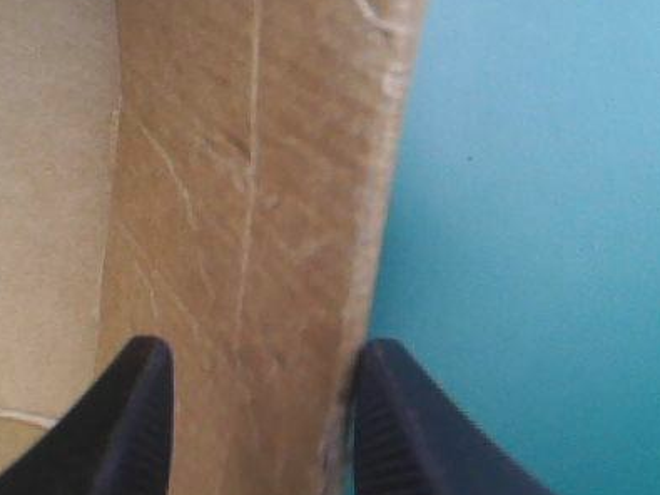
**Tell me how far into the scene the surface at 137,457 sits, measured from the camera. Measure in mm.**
Its depth is about 95 millimeters.

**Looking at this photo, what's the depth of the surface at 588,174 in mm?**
262 millimeters.

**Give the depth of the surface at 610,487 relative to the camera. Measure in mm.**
It's roughly 276 millimeters from the lens.

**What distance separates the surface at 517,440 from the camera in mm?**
The surface at 517,440 sits about 275 millimeters away.

